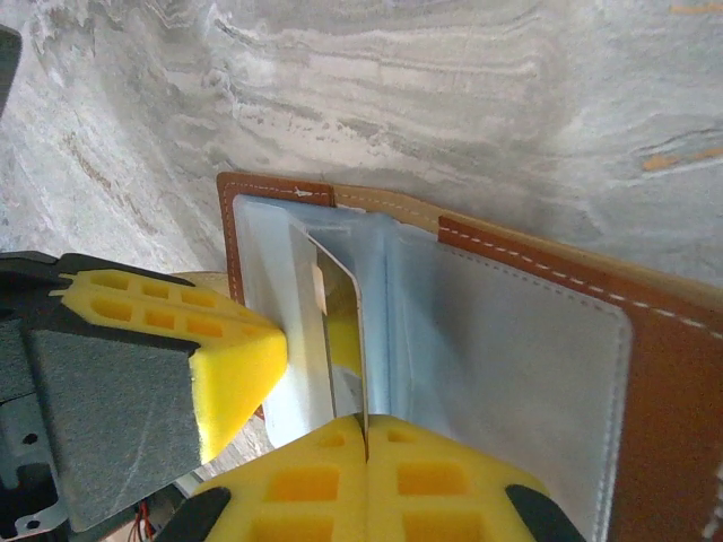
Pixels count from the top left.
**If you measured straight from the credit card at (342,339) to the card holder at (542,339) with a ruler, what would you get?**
~44 mm.

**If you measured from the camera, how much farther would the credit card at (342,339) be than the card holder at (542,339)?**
~22 mm.

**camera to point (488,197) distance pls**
~93 mm.

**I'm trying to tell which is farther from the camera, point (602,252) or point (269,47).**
Point (269,47).

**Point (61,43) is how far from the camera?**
~235 mm.

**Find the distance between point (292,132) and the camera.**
~130 mm.

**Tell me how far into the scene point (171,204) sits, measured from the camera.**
~200 mm.

